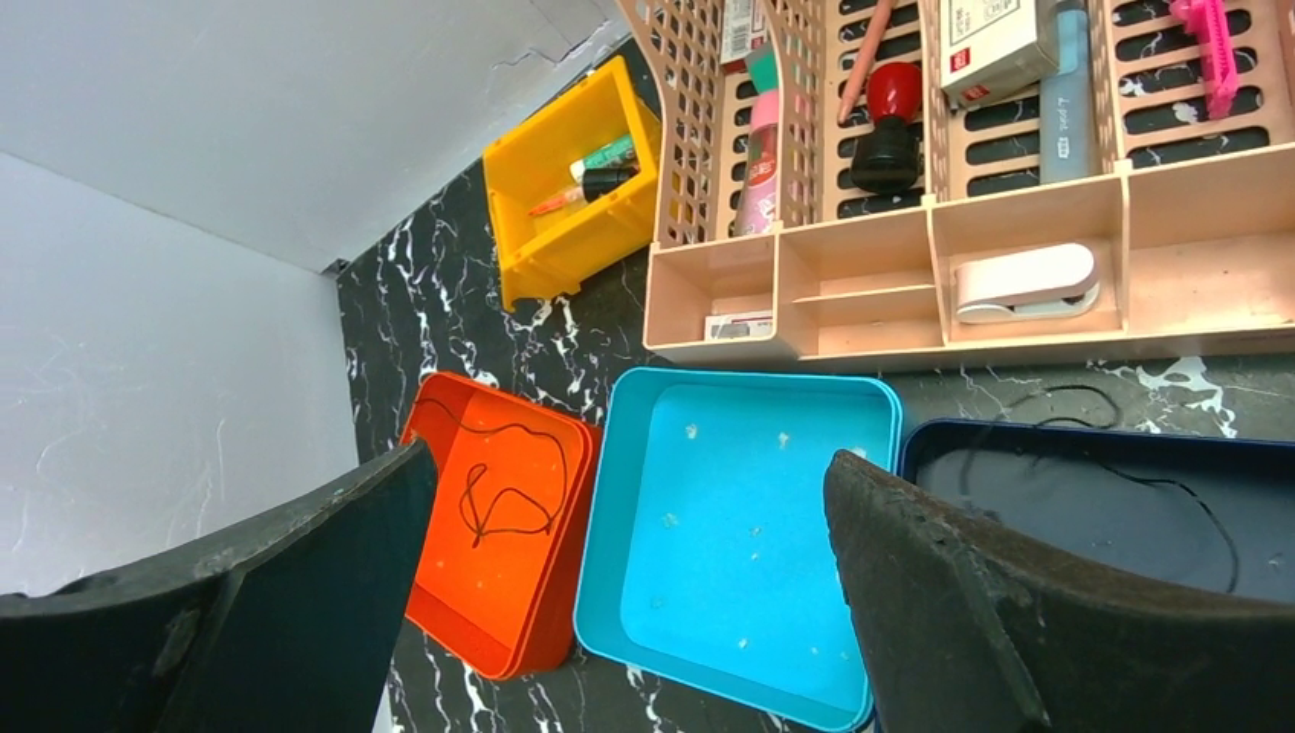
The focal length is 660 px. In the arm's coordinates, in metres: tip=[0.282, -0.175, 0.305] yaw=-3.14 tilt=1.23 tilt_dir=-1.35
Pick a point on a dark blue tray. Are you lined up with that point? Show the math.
Dark blue tray: at (1130, 526)
Spot straight below the gripper: (881, 525)
Offset right in the image ≈ 0.120 m
Offset up in the image ≈ -0.004 m
Image right, in the arm's axes = (cos(yaw), sin(yaw)) = (cos(-3.14), sin(-3.14)) = (-1.000, -0.002)
Image up, in the arm's axes = (-sin(yaw), cos(yaw)) = (0.002, -1.000)
Move = offset right * image right + offset up * image up = 0.120 * (-1.000, -0.002) + (-0.004) * (0.002, -1.000) = (-0.120, 0.004) m
New position = tip + move = (0.282, -0.175) + (-0.120, 0.004) = (0.162, -0.171) m
Length of the move = sqrt((-0.120)^2 + 0.004^2) = 0.120 m
Lined up (within 0.02 m)? 0.120 >= 0.02, so no
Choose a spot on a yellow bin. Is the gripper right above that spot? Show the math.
Yellow bin: at (559, 245)
Spot straight below the gripper: (881, 525)
Offset right in the image ≈ -0.196 m
Offset up in the image ≈ 0.204 m
Image right, in the arm's axes = (cos(yaw), sin(yaw)) = (cos(-3.14), sin(-3.14)) = (-1.000, -0.002)
Image up, in the arm's axes = (-sin(yaw), cos(yaw)) = (0.002, -1.000)
Move = offset right * image right + offset up * image up = -0.196 * (-1.000, -0.002) + 0.204 * (0.002, -1.000) = (0.196, -0.204) m
New position = tip + move = (0.282, -0.175) + (0.196, -0.204) = (0.478, -0.379) m
Length of the move = sqrt(0.196^2 + (-0.204)^2) = 0.283 m
Lined up (within 0.02 m)? 0.283 >= 0.02, so no
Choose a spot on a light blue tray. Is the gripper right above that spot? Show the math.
Light blue tray: at (712, 607)
Spot straight below the gripper: (881, 525)
Offset right in the image ≈ -0.111 m
Offset up in the image ≈ -0.048 m
Image right, in the arm's axes = (cos(yaw), sin(yaw)) = (cos(-3.14), sin(-3.14)) = (-1.000, -0.002)
Image up, in the arm's axes = (-sin(yaw), cos(yaw)) = (0.002, -1.000)
Move = offset right * image right + offset up * image up = -0.111 * (-1.000, -0.002) + (-0.048) * (0.002, -1.000) = (0.111, 0.048) m
New position = tip + move = (0.282, -0.175) + (0.111, 0.048) = (0.393, -0.127) m
Length of the move = sqrt(0.111^2 + 0.048^2) = 0.121 m
Lined up (within 0.02 m)? 0.121 >= 0.02, so no
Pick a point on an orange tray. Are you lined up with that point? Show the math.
Orange tray: at (492, 599)
Spot straight below the gripper: (881, 525)
Offset right in the image ≈ -0.301 m
Offset up in the image ≈ -0.049 m
Image right, in the arm's axes = (cos(yaw), sin(yaw)) = (cos(-3.14), sin(-3.14)) = (-1.000, -0.002)
Image up, in the arm's axes = (-sin(yaw), cos(yaw)) = (0.002, -1.000)
Move = offset right * image right + offset up * image up = -0.301 * (-1.000, -0.002) + (-0.049) * (0.002, -1.000) = (0.301, 0.050) m
New position = tip + move = (0.282, -0.175) + (0.301, 0.050) = (0.583, -0.125) m
Length of the move = sqrt(0.301^2 + 0.050^2) = 0.305 m
Lined up (within 0.02 m)? 0.305 >= 0.02, so no
